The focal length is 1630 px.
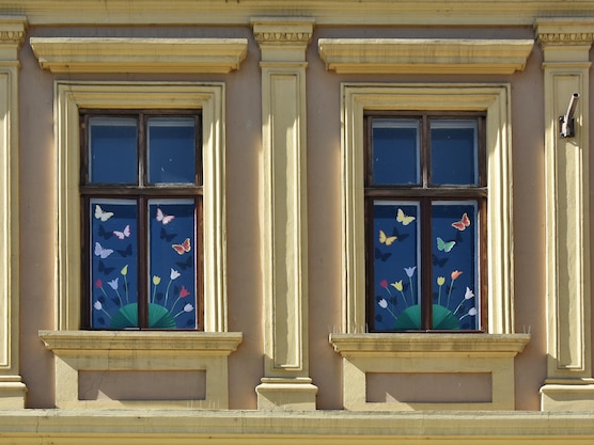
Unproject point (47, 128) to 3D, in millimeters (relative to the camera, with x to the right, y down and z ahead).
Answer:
(-1870, -705, 12226)

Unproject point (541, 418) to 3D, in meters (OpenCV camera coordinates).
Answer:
(1.76, 1.41, 11.77)

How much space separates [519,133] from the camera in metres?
12.3

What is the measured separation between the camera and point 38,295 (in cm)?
1208

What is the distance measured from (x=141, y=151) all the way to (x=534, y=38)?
3091 millimetres

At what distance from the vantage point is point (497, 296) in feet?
40.0

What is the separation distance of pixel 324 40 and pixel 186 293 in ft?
7.11

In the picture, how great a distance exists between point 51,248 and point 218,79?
1.78 meters

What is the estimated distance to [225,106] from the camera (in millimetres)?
12261

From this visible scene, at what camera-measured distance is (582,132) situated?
12.3 m

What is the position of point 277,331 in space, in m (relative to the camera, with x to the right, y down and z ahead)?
(-0.15, 0.81, 12.06)

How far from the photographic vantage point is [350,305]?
12.1m

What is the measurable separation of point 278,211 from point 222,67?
1.16 m

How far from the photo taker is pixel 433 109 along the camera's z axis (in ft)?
40.6

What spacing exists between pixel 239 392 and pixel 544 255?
248 centimetres

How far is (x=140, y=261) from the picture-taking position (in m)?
12.3

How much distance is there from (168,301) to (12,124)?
69.4 inches

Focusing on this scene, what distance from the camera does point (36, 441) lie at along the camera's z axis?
462 inches
